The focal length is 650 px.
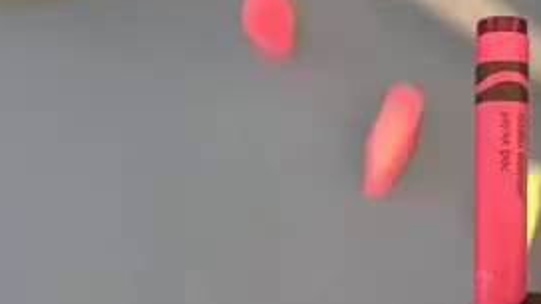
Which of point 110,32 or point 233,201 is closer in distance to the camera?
point 233,201

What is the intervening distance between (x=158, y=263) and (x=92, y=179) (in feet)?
0.11

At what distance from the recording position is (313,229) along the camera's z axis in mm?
183

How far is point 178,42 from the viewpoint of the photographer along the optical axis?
8.24 inches

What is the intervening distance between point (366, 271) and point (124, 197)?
0.07 meters

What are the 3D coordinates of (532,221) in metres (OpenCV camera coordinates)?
(0.071, 0.018, 0.165)

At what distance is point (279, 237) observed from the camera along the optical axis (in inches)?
7.28

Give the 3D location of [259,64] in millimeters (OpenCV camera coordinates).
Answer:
(-2, -26, 201)

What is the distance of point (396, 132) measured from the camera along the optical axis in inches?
6.86

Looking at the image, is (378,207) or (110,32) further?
(110,32)

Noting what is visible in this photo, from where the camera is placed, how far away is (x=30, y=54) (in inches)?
8.62

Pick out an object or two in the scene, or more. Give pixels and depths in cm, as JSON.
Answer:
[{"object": "pink crayon", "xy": [498, 215], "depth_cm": 9.2}]

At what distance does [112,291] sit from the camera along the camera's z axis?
0.630 feet

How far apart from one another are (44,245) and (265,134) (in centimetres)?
7.1

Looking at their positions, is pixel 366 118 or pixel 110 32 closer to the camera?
pixel 366 118

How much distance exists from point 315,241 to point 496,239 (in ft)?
0.31

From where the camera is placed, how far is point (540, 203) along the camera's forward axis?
16.7cm

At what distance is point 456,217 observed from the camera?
175mm
